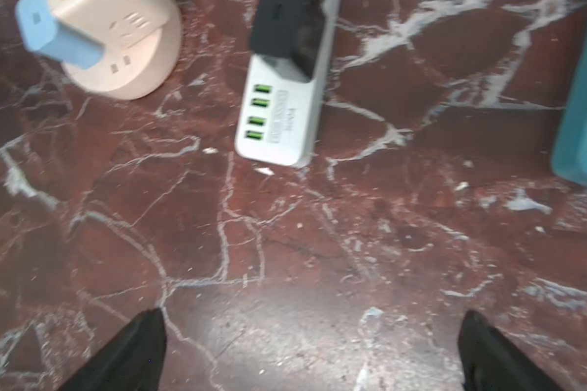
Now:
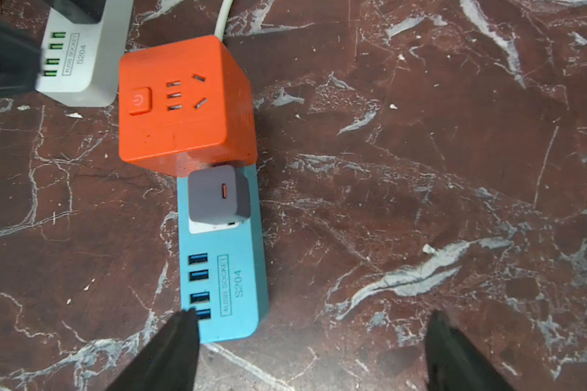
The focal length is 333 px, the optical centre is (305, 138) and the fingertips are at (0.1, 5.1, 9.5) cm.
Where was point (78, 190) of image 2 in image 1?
[269, 256]
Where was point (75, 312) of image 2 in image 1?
[268, 384]
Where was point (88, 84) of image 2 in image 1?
[298, 157]
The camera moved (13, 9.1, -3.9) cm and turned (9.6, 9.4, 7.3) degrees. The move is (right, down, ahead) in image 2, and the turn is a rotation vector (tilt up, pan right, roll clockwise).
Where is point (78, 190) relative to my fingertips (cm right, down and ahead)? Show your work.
In image 1: (269, 256)
Lens distortion: small
Without the rotation = (269, 256) rotated by (-9.6, -9.4, -7.3) degrees = (228, 336)
Disparity in x = 228 - 78 = 150 px
Pixels from centre = 228 - 305 = -77 px
Depth = (focal length * move right - pixels from centre * move ahead) / disparity = (333 * 13 - (-77) * (-3.9)) / 150 = (4329 - 300.3) / 150 = 4028.7 / 150 = 26.9 cm
Right of the camera ≈ -18.4 cm
Down from the camera ≈ 3.9 cm
From the fingertips = (right, down, depth) - fingertips = (-18.4, 3.9, 26.9) - (0.1, 5.1, 9.5) = (-18.5, -1.2, 17.4) cm
Would closing now pinch that exact spot? no
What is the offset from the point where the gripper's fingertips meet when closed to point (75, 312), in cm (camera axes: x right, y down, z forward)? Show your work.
In image 1: (268, 384)
Lens distortion: small
Without the rotation = (268, 384) rotated by (-9.6, -9.4, -7.3) degrees = (243, 500)
Disparity in y = 500 - 312 = 188 px
Pixels from centre = 500 - 138 = 362 px
Depth = (focal length * move down - pixels from centre * move ahead) / disparity = (333 * 9.1 - 362 * (-3.9)) / 188 = (3030.3 - (-1411.8)) / 188 = 4442.1 / 188 = 23.6 cm
Right of the camera ≈ -16.4 cm
Down from the camera ≈ 11.5 cm
From the fingertips = (right, down, depth) - fingertips = (-16.4, 11.5, 23.6) - (0.1, 5.1, 9.5) = (-16.5, 6.4, 14.1) cm
Would closing now pinch that exact spot? no
